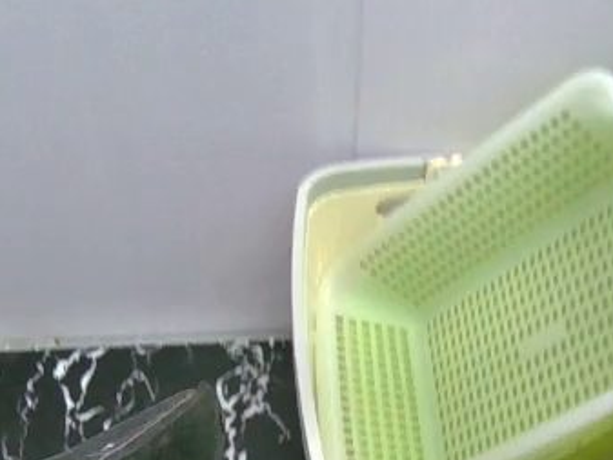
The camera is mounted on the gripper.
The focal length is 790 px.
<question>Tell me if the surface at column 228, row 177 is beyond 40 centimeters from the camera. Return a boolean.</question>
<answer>true</answer>
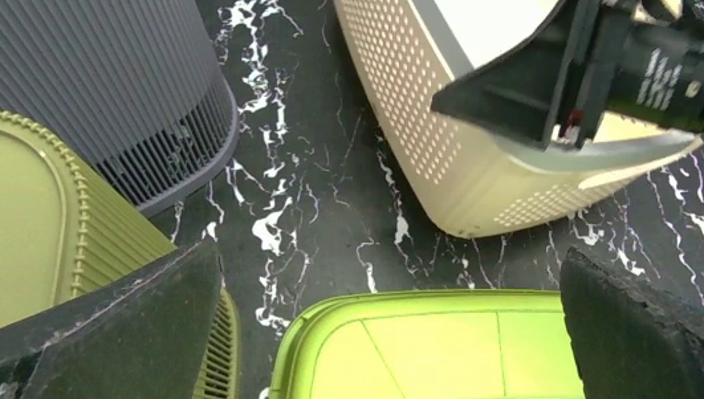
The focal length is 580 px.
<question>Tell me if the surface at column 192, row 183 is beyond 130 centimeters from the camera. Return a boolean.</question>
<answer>false</answer>
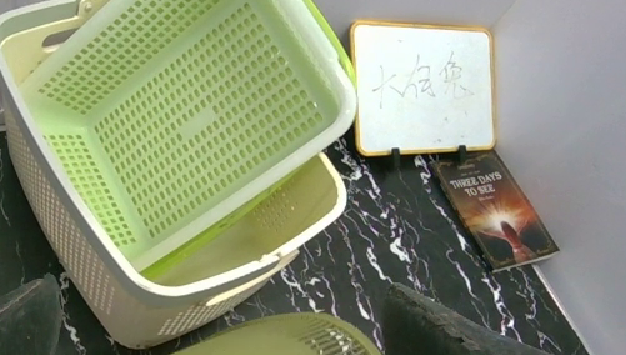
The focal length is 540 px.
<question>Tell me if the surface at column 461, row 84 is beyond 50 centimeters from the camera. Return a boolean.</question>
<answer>true</answer>
